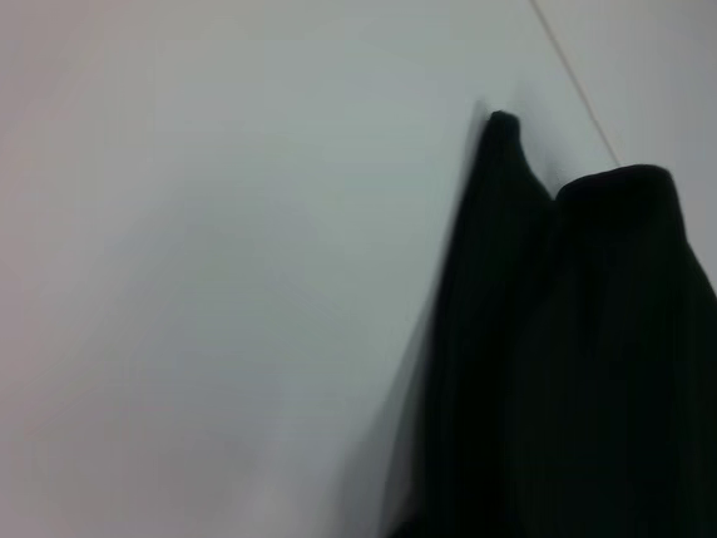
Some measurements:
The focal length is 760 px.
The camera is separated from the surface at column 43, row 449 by 13 cm.
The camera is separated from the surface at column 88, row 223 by 15 cm.
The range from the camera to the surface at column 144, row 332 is 15 cm.
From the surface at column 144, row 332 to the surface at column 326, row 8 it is 12 cm.
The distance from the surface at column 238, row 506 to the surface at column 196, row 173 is 7 cm.
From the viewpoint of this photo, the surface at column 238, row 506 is 16 cm away.
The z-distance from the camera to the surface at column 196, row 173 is 17 cm.
